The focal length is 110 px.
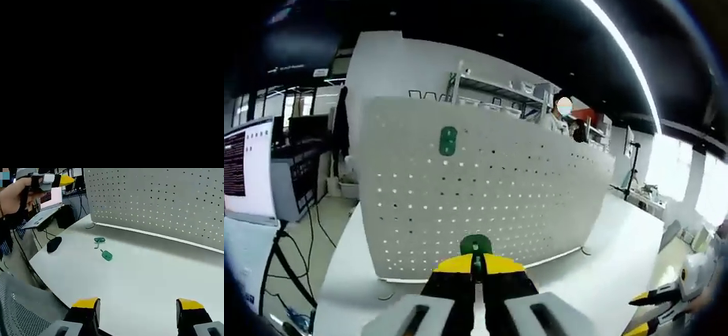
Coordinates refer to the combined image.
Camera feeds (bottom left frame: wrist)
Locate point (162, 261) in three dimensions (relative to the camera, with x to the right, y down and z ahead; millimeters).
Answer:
(150, 28, 296)

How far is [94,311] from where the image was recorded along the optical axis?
8.6 cm

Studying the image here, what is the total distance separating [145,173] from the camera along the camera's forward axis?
270 mm

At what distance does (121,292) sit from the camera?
0.818 feet

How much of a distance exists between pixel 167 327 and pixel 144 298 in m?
0.088

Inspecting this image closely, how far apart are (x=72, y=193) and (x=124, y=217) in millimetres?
2599

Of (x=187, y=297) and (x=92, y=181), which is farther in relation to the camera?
(x=92, y=181)

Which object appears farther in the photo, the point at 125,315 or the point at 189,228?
the point at 189,228

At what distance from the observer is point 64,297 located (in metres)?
0.263

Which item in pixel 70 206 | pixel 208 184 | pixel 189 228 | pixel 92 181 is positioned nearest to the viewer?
pixel 208 184

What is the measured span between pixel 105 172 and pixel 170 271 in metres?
0.432

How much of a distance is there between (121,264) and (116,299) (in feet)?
0.360

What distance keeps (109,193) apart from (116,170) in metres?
0.105

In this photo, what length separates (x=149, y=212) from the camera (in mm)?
356

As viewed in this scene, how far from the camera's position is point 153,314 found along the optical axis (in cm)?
18.9

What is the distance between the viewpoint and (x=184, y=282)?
0.225 meters

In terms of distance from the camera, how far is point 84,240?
1.509 feet

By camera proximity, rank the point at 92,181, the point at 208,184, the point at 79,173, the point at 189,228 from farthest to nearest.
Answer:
1. the point at 79,173
2. the point at 92,181
3. the point at 189,228
4. the point at 208,184

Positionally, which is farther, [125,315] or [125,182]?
[125,182]

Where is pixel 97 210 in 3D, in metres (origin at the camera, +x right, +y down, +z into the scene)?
(-0.078, -0.201, 0.496)

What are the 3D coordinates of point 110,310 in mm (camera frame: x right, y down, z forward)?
(-9, 131, 219)

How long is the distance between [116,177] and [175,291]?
42.2cm

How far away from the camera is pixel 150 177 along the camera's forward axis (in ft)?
0.889
